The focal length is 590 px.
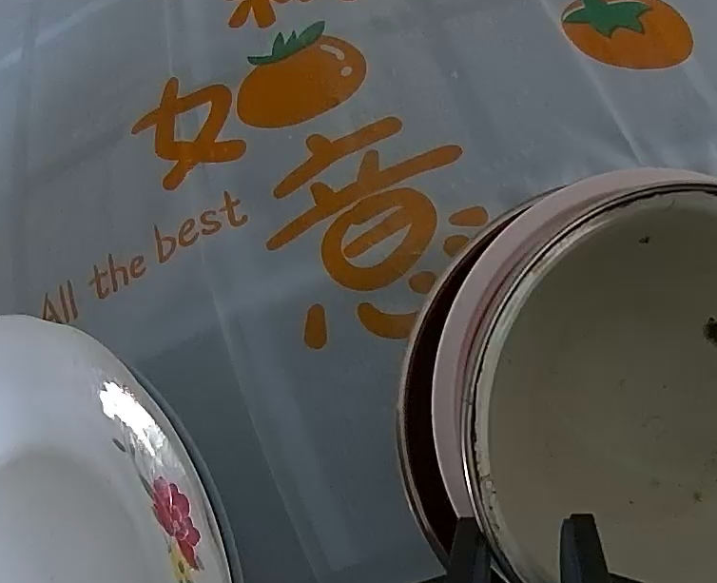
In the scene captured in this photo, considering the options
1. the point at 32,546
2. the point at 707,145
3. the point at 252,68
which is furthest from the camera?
the point at 252,68

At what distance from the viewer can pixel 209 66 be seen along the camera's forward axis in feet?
0.83

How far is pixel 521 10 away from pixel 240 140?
0.445 ft

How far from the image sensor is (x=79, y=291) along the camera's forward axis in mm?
230

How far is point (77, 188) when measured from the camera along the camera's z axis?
0.808ft

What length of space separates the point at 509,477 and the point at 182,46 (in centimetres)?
24.6

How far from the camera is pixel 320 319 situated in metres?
0.21

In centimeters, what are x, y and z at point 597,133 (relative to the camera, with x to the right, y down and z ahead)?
(9.2, -6.6, 21.5)

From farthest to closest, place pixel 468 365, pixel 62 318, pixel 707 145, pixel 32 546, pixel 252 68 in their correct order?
pixel 252 68, pixel 62 318, pixel 707 145, pixel 32 546, pixel 468 365

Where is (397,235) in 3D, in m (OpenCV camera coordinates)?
(0.014, -0.020, 0.213)

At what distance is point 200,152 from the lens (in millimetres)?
239

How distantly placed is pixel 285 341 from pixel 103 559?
10.4 cm

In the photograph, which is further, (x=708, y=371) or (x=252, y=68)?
(x=252, y=68)

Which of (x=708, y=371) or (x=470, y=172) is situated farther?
(x=470, y=172)

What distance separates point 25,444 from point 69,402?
37 millimetres

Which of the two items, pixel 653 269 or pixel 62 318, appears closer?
pixel 653 269

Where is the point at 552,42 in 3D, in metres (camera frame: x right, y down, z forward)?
(0.078, -0.113, 0.232)

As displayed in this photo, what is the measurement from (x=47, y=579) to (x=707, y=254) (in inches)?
9.81

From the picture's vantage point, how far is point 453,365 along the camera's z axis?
116mm

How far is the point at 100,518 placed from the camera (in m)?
0.18

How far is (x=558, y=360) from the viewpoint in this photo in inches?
5.70

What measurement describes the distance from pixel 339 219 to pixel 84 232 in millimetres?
116

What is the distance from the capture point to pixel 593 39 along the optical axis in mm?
231
